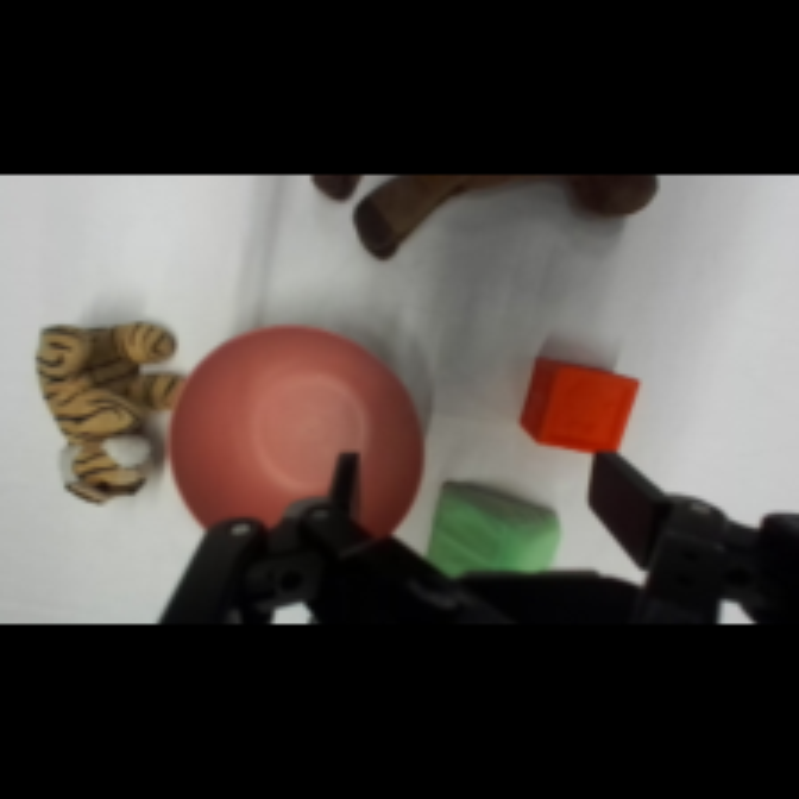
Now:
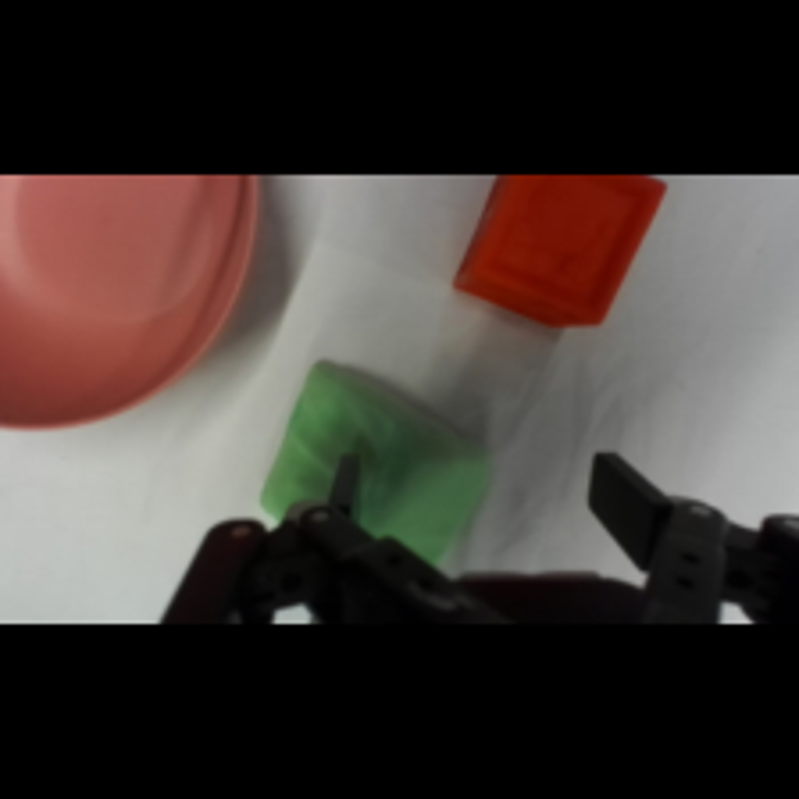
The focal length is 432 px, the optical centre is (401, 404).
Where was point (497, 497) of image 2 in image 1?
[569, 541]
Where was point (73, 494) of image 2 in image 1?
hidden
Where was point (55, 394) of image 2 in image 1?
hidden
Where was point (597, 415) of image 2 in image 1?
hidden
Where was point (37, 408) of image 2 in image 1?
hidden
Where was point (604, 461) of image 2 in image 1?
on the gripper
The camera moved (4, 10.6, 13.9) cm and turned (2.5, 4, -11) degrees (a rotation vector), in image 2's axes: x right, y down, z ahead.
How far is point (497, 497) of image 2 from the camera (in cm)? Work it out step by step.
In image 1: (569, 541)
Lens distortion: small
Corrected for the turn = (569, 541) rotated by (-2.5, -4, 11) degrees = (507, 585)
Shift in y = 585 - 497 = 88 px
Pixels from centre = 585 - 404 = 181 px
Depth = (focal length × move down - pixels from centre × move ahead) / shift = (432 × 10.6 - 181 × 13.9) / 88 = (4579.2 - 2515.9) / 88 = 2063.3 / 88 = 23.4 cm
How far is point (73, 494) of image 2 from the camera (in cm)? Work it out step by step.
In image 1: hidden, so can't triangulate
Depth ≈ 22.9 cm
